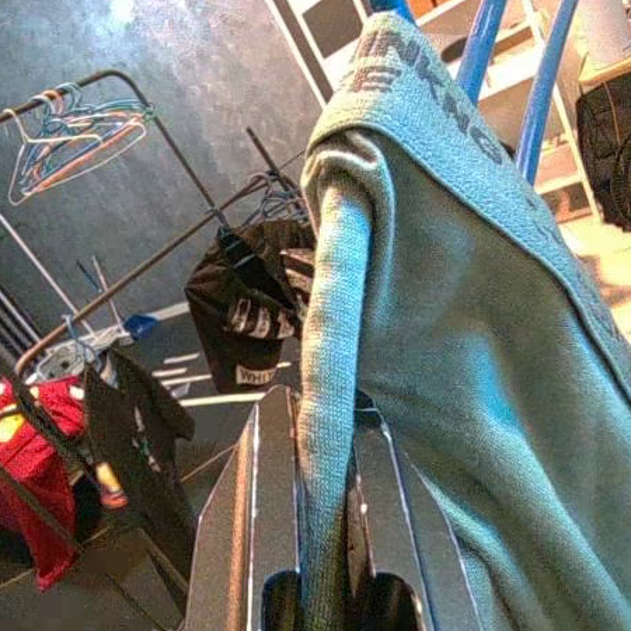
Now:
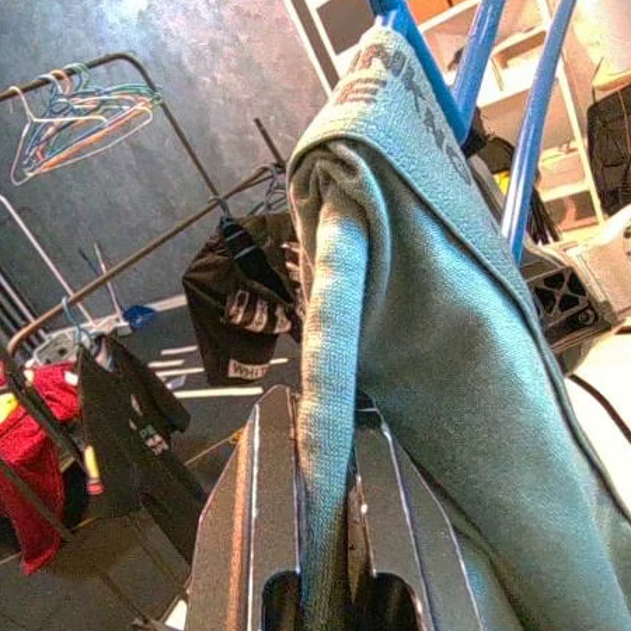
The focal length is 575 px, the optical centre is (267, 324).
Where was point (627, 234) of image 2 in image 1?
moved
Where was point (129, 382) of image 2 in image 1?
[134, 392]
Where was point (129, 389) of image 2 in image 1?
[134, 400]
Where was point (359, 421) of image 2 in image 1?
on the gripper
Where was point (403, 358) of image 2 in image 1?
moved
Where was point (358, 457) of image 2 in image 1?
on the gripper
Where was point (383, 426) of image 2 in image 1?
on the gripper
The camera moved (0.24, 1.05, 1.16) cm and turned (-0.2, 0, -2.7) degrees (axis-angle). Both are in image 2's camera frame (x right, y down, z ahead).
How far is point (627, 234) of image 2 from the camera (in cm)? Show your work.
In image 1: it moved, so can't triangulate
Depth by eye ≈ 32.0 cm
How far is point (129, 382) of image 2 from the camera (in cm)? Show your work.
In image 1: (134, 392)
Lens distortion: small
Without the rotation = (134, 392) rotated by (0.2, 0, 2.7) degrees = (131, 384)
Parallax in x = 131 - 129 = 2 px, too small to triangulate
Depth by eye ≈ 109.4 cm
